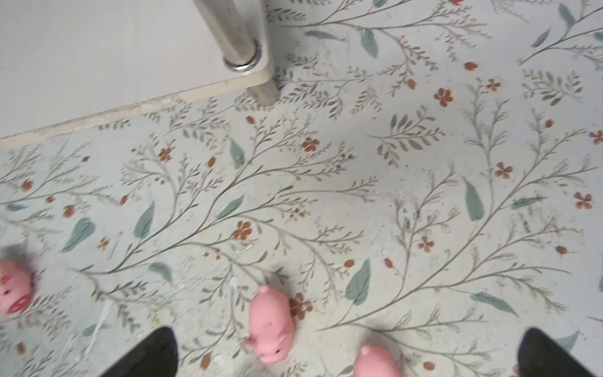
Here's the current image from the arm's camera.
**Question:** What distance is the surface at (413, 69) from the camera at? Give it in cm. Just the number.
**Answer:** 30.4

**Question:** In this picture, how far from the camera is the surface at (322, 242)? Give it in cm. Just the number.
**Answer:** 28.9

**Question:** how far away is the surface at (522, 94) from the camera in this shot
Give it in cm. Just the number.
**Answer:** 27.6

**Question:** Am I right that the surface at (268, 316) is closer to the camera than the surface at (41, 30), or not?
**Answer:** yes

